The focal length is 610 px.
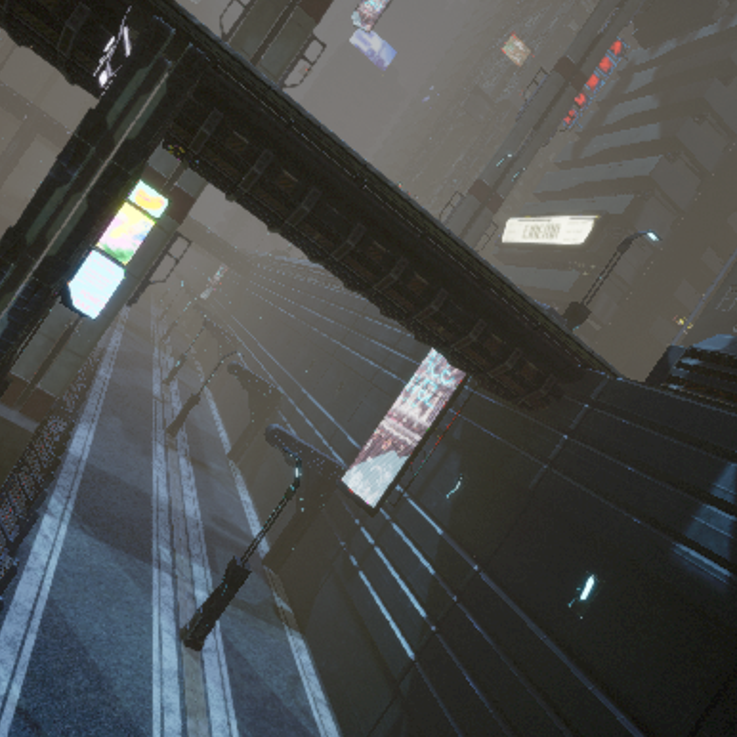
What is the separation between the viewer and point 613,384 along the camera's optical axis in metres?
16.0

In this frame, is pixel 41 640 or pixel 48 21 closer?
pixel 48 21

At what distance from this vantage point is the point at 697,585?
38.5 ft

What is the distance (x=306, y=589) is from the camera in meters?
22.3

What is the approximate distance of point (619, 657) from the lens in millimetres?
12325

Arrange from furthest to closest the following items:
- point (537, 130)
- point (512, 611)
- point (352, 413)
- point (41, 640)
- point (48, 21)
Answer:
point (537, 130)
point (352, 413)
point (512, 611)
point (41, 640)
point (48, 21)

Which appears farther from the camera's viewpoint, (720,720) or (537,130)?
(537,130)

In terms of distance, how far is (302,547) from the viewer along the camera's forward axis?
953 inches

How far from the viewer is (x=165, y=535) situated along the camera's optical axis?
20535mm

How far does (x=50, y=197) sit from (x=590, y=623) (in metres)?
14.2

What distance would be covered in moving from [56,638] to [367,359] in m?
18.6

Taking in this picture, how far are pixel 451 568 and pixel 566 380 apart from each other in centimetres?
591

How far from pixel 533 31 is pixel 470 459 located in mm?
70012

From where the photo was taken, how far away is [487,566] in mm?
16174

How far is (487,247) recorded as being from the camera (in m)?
69.8

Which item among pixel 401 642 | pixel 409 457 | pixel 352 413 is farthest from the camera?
pixel 352 413

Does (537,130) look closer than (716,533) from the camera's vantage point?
No

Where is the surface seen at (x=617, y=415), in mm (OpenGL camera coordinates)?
(6008, -1107, -15625)

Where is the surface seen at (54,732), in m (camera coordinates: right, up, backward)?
(-5.59, -6.43, -10.57)

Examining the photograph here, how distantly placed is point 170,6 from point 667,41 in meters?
48.2

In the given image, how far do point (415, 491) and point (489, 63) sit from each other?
72.3 m

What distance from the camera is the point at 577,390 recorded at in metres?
16.9

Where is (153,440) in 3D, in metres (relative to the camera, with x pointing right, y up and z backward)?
(-10.56, -3.45, -29.08)
